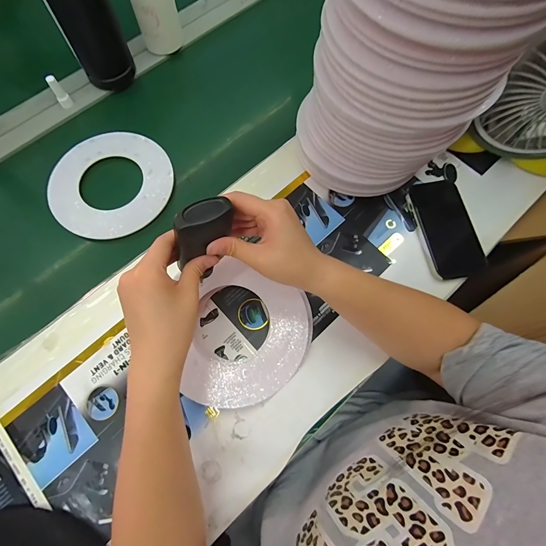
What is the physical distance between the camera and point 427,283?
44.3 cm

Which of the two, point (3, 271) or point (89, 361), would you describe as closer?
point (89, 361)

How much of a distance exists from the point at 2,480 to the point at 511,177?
829mm

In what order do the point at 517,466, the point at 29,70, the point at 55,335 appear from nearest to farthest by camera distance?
the point at 517,466, the point at 55,335, the point at 29,70

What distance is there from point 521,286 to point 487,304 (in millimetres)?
56

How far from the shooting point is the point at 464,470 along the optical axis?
24.9 centimetres

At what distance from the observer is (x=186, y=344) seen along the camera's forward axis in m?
0.26

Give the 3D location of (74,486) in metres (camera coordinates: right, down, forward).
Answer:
(-0.235, 0.252, 0.329)

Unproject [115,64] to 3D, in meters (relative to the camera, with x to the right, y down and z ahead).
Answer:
(-0.272, -0.358, 0.501)

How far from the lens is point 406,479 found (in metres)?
0.27

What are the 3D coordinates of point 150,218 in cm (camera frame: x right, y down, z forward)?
(-19.0, -8.3, 44.8)

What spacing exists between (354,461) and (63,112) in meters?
0.69

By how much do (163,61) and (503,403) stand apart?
0.73m

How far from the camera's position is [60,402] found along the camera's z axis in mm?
356

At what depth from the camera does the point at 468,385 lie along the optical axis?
1.065ft

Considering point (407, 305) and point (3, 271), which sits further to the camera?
point (3, 271)

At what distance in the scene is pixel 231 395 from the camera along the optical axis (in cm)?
34.6

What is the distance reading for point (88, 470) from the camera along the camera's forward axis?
1.104ft

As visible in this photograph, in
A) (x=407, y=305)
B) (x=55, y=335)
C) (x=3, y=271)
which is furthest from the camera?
(x=3, y=271)

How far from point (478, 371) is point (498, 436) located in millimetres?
70

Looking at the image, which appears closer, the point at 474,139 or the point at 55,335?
the point at 55,335

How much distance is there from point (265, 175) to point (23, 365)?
0.43 metres

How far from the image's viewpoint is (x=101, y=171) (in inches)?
18.50
